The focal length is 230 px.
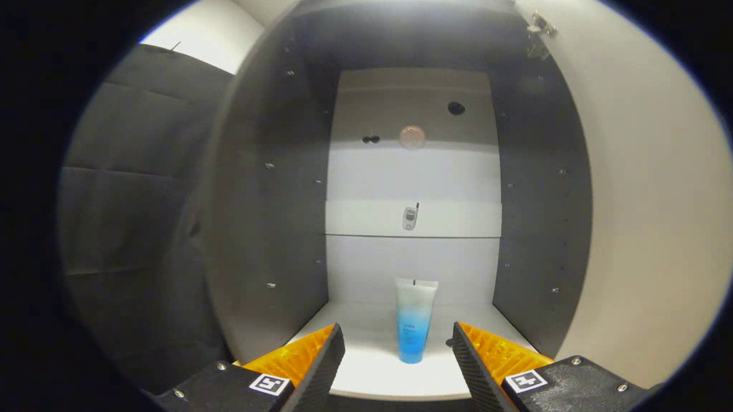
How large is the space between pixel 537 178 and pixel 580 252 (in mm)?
147

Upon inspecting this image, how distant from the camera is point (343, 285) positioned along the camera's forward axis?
0.449m

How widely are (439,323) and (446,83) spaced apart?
1.904 ft

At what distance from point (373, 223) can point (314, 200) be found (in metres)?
0.122

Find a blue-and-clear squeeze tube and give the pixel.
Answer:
[414, 319]

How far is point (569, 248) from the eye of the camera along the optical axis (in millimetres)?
177

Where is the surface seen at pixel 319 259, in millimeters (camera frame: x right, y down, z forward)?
(-90, 112, 429)

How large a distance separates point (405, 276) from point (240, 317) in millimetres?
317

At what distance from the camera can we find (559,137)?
0.195m

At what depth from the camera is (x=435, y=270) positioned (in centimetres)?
42.0

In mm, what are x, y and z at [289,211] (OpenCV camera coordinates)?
(-112, 6, 326)

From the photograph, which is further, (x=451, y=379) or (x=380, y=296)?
(x=380, y=296)

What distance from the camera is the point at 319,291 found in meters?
0.410

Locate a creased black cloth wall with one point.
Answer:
(131, 211)

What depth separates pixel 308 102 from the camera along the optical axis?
0.366 meters

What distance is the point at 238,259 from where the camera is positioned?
0.211 meters

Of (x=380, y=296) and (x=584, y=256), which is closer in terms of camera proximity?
(x=584, y=256)

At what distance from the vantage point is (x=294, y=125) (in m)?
0.331

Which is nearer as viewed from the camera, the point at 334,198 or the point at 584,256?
the point at 584,256

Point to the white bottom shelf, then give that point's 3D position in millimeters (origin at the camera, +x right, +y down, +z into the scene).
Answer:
(382,376), at (8, 216, 195)

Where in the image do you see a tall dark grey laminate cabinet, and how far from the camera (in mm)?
(266, 196), 272 mm
